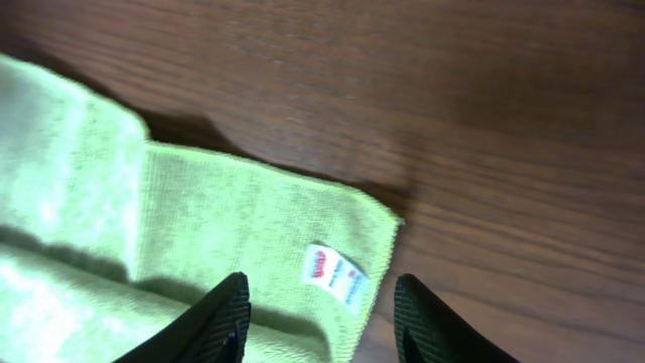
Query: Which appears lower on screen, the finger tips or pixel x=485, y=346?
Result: Pixel x=485, y=346
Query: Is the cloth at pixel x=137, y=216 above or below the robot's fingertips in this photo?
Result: Above
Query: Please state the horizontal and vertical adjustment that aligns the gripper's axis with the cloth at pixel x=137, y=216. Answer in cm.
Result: Left: 10.9 centimeters, then down: 2.9 centimeters
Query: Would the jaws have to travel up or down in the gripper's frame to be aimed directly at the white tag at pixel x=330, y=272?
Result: Down
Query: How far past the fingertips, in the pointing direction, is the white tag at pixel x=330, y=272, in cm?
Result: 6.6 centimeters
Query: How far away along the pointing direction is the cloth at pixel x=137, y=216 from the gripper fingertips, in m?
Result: 0.095 meters
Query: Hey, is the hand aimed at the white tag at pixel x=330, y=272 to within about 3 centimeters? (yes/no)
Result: No
